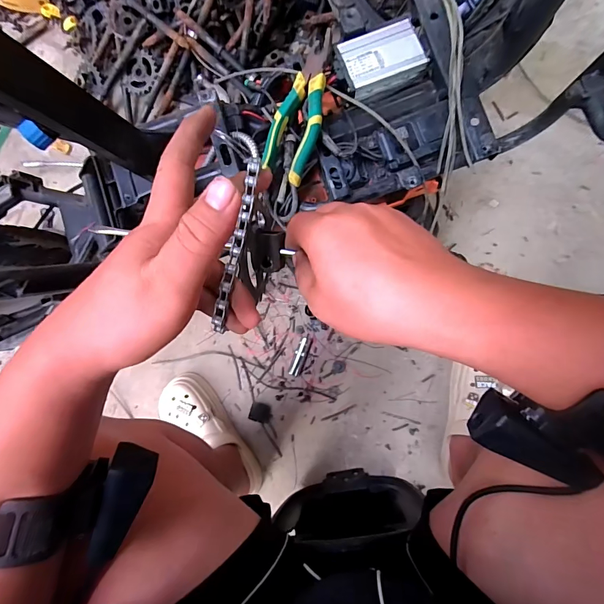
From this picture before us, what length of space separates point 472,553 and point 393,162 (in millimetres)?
419

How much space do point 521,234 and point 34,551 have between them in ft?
2.680

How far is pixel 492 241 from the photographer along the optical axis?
72.9 centimetres

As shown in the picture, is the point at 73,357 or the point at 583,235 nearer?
the point at 73,357

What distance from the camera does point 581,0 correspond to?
710 millimetres

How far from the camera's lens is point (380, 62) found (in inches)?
18.06

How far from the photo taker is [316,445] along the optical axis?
0.752 metres

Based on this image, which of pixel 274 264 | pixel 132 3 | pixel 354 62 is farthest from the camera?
pixel 132 3

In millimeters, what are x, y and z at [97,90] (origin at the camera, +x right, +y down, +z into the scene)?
(-472, -486, 841)

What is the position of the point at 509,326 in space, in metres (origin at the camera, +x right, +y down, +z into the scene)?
(0.099, 0.012, 0.174)

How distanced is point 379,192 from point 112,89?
73.5 centimetres

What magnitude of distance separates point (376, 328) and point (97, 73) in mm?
993

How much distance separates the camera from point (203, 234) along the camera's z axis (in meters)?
0.171

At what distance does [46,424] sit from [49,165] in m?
0.897

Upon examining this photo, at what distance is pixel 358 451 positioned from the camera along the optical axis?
0.741m

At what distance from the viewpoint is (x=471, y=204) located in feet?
2.408

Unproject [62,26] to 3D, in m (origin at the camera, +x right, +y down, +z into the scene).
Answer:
(-0.593, -0.682, 0.903)

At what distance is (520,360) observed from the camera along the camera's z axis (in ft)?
0.575

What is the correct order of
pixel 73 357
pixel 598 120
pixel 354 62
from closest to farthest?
pixel 73 357 → pixel 598 120 → pixel 354 62

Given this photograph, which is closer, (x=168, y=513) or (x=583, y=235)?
(x=168, y=513)

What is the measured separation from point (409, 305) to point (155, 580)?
11.09 inches

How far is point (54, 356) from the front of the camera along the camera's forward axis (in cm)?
18.3
